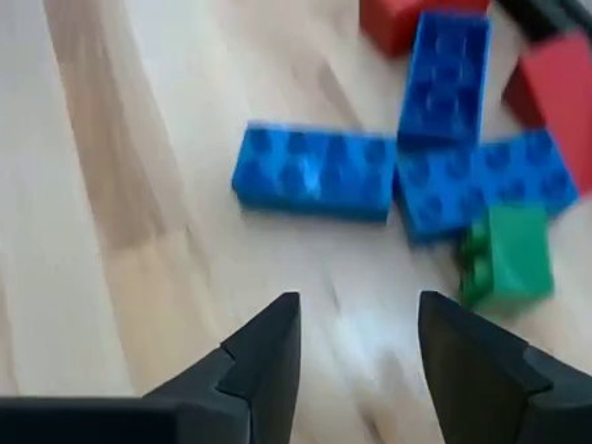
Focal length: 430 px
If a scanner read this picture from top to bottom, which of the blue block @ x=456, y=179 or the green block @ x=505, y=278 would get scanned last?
The green block
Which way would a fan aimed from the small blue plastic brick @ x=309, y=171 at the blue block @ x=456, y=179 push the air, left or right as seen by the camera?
Right
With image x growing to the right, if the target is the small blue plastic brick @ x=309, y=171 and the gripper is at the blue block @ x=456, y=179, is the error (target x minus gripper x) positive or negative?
Negative
